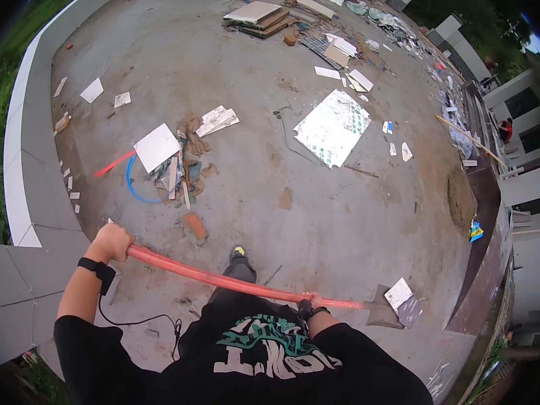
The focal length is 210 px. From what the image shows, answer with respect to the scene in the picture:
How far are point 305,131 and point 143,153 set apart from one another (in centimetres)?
128.4

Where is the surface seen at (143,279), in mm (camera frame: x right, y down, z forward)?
(-866, 525, 1159)

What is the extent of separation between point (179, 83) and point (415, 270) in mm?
2900

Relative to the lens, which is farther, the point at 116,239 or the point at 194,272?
the point at 194,272

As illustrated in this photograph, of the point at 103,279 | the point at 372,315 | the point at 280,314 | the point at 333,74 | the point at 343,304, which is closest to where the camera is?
the point at 103,279

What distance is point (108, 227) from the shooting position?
1.164ft

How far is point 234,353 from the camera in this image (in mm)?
224

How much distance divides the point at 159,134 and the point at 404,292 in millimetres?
1940

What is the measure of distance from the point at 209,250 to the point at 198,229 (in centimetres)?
17.6

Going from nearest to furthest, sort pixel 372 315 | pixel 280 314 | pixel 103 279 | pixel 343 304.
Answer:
pixel 103 279 < pixel 280 314 < pixel 343 304 < pixel 372 315

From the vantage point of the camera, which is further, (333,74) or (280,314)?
(333,74)

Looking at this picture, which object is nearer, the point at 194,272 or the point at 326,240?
the point at 194,272

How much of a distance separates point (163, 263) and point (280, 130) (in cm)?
141.4

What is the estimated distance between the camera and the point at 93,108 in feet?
4.016

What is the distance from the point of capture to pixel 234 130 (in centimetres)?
151.9

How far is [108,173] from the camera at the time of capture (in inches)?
47.75

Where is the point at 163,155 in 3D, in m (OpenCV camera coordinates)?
(-0.744, -0.330, 1.290)

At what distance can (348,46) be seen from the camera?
2196 mm

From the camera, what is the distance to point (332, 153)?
5.350ft

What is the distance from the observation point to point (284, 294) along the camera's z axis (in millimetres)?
583

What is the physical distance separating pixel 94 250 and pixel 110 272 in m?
0.086

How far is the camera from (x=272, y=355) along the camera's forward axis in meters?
0.225

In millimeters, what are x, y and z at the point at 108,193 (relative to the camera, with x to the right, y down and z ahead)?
(-1210, -69, 1208)
